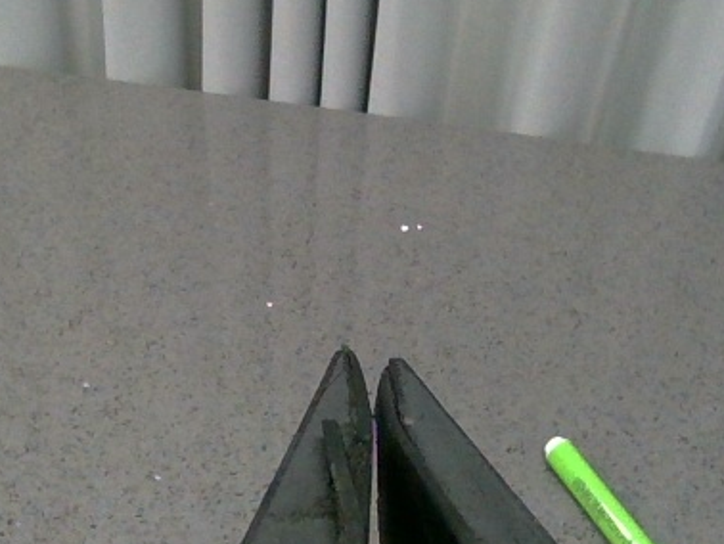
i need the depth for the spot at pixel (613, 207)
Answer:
0.616 metres.
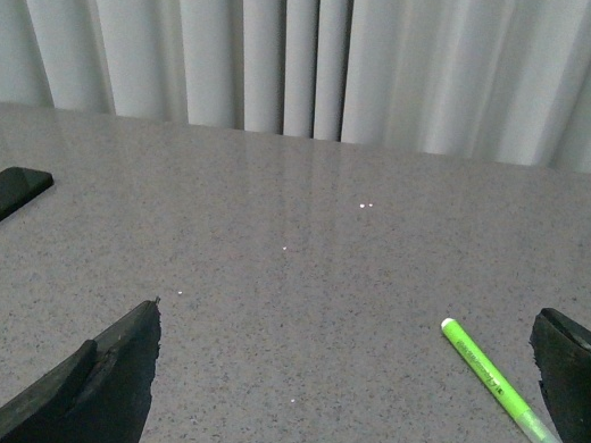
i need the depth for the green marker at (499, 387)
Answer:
0.344 metres.
